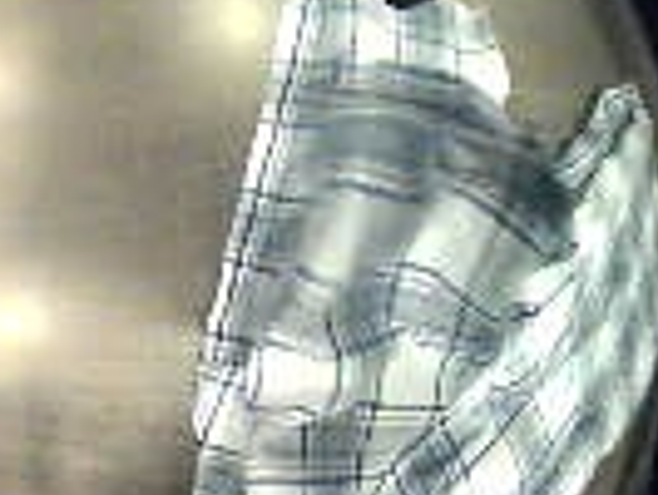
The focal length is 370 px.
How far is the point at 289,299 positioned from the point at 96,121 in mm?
127

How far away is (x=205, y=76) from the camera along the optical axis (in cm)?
17.7

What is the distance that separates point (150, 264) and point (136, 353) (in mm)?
46

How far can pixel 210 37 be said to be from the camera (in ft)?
0.586

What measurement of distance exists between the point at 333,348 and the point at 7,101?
0.680ft

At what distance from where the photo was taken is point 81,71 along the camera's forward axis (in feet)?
0.524

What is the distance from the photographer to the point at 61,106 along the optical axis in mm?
156

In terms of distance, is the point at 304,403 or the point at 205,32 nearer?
the point at 304,403

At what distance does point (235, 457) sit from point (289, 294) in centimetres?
8.9

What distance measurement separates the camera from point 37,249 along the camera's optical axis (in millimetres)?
150

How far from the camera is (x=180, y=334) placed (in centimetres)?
17.1

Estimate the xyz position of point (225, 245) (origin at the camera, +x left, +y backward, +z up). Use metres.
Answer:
(0.046, -0.176, 0.001)

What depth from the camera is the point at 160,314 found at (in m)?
0.169

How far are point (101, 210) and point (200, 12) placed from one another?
0.386 ft

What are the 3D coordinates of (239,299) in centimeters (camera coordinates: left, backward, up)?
(3.8, -16.9, -2.3)

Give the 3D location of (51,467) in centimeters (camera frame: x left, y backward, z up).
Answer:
(13.3, -15.1, -13.1)

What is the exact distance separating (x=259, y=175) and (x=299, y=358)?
0.078m

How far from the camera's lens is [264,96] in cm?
18.2

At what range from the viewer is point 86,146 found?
0.522 feet
